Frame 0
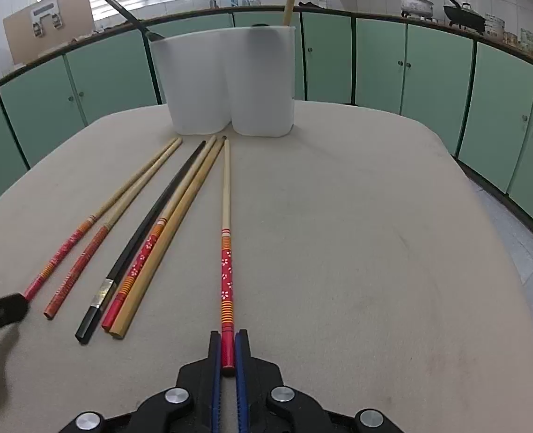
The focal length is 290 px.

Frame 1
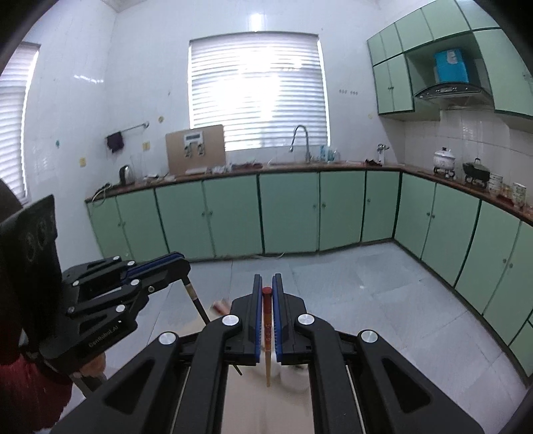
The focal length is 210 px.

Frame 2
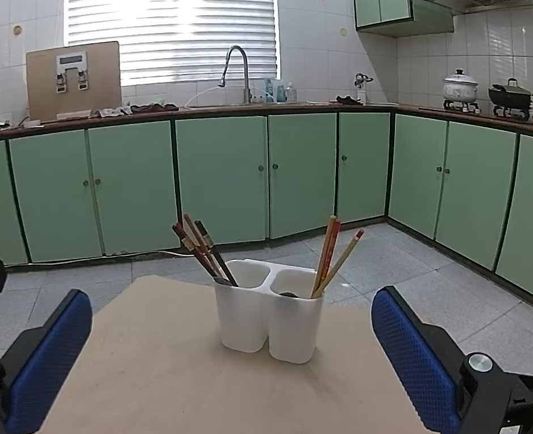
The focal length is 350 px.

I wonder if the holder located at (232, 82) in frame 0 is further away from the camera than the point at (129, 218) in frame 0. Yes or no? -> yes
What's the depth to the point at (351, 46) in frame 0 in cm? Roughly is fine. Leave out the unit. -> 174
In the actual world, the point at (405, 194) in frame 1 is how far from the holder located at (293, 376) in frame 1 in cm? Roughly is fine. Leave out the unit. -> 190
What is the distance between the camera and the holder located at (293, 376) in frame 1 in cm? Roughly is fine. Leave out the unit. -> 30
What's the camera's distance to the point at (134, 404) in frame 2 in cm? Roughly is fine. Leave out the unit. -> 38
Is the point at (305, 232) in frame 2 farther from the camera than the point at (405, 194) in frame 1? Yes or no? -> yes
